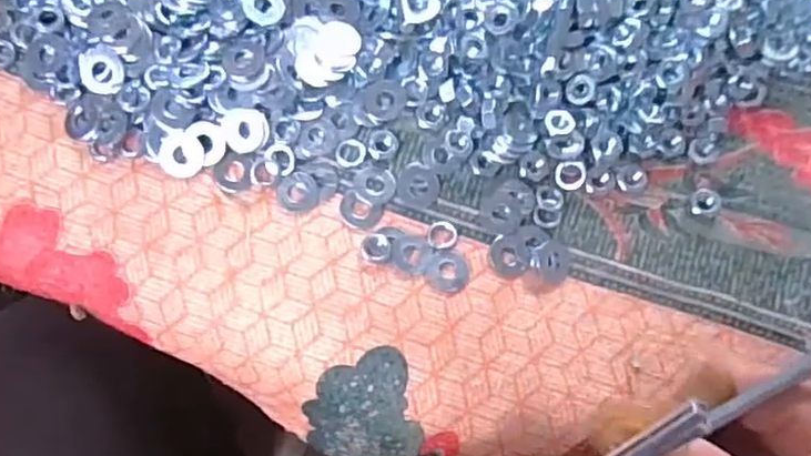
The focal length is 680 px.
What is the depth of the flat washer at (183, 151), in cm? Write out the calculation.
Opposite edges: (181, 129), (181, 179)
Physical size ≈ 2.2 cm
Size in pixels = 179 - 129 = 50 px
Depth = focal length * physical size / size in pixels = 680 * 2.2 / 50 = 29.9 cm
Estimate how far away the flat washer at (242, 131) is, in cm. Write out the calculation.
Opposite edges: (221, 128), (269, 128)
Physical size ≈ 2.2 cm
Size in pixels = 269 - 221 = 48 px
Depth = focal length * physical size / size in pixels = 680 * 2.2 / 48 = 31.2 cm
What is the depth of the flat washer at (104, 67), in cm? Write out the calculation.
Opposite edges: (101, 46), (101, 95)
Physical size ≈ 2.2 cm
Size in pixels = 95 - 46 = 49 px
Depth = focal length * physical size / size in pixels = 680 * 2.2 / 49 = 30.5 cm
